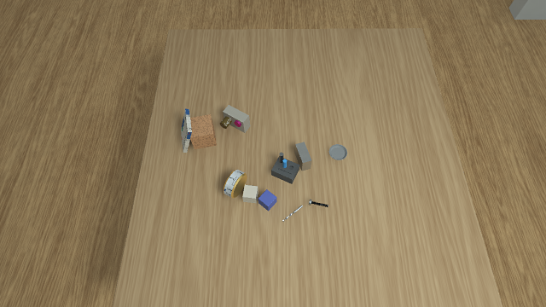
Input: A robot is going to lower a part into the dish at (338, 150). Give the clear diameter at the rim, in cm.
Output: 6
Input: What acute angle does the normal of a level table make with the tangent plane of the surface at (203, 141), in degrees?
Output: 0
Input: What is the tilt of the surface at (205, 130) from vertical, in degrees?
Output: 89
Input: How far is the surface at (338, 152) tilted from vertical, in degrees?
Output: 89
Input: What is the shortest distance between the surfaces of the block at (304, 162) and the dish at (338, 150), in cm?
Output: 8
